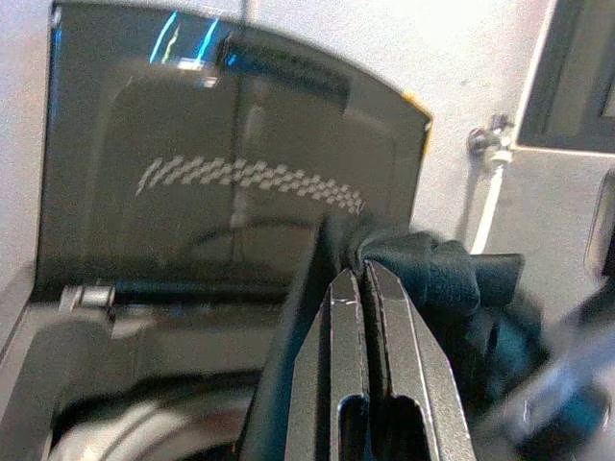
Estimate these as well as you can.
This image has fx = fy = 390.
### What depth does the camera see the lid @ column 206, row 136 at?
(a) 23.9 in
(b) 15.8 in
b

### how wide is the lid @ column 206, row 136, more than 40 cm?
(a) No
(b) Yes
a

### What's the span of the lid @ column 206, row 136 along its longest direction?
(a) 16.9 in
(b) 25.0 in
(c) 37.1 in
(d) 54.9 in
a

